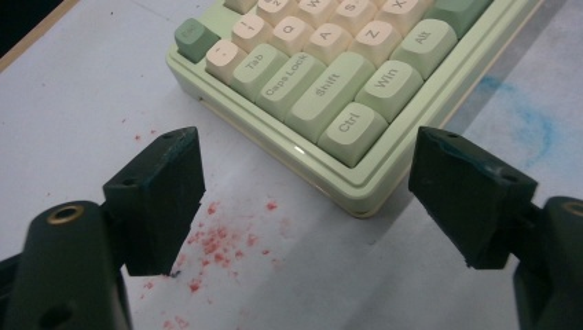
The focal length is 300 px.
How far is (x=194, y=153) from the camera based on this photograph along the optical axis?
10.0 centimetres

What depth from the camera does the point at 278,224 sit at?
135mm

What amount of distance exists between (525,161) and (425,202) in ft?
0.17

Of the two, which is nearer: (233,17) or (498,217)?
(498,217)

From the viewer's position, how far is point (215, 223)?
0.15 m

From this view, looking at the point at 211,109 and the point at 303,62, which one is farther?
the point at 211,109

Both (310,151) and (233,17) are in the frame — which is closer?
(310,151)

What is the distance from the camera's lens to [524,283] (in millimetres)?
67

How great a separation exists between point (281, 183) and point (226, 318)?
0.06 m

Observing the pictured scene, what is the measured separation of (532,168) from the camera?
4.40 inches

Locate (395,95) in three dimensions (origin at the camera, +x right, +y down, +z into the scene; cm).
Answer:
(3.9, -2.6, 11.1)

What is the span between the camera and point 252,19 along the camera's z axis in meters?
0.15

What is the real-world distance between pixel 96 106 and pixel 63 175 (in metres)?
0.06

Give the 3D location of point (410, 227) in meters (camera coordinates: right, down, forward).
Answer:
(0.046, 0.024, 0.117)

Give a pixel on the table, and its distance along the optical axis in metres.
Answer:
(83,103), 0.229 metres

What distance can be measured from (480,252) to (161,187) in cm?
8.4

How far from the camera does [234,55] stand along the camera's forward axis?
0.14 metres

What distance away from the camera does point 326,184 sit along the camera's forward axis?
11.7 centimetres
